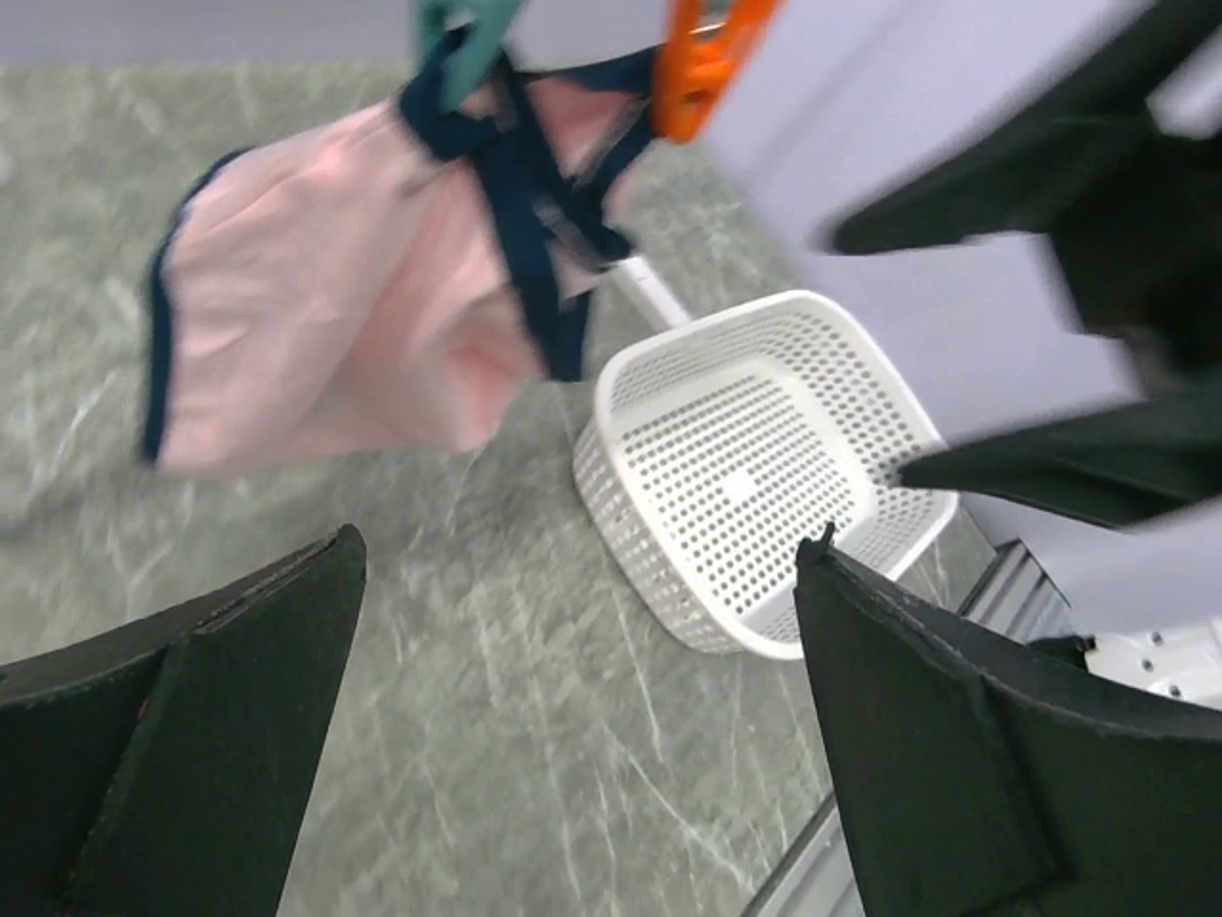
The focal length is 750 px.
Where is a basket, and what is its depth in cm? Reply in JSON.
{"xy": [749, 428], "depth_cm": 67.5}
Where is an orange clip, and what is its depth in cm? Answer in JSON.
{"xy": [697, 65], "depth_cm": 21.2}
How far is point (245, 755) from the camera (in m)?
0.101
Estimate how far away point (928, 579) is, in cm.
72.7
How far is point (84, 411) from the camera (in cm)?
40.2
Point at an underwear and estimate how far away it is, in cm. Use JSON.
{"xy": [291, 319], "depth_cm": 21.8}
